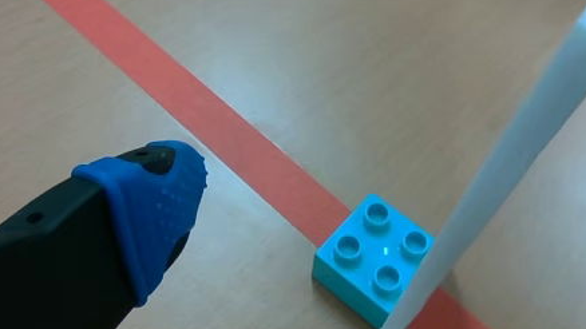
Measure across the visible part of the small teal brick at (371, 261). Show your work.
Physical size ≈ 3.5 cm
Endpoints: (341, 299), (406, 217)
Apparent size = sqrt((406 - 341)^2 + (299 - 217)^2) = 105 px
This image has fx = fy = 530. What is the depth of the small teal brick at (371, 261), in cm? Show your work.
Distance from the camera = focal length * physical size / apparent size = 530 * 3.5 / 105 = 17.7 cm
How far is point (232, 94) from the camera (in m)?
0.22
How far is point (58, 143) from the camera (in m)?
0.19
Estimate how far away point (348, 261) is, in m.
0.16
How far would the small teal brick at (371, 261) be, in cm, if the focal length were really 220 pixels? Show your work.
Distance from the camera = focal length * physical size / apparent size = 220 * 3.5 / 105 = 7.3 cm
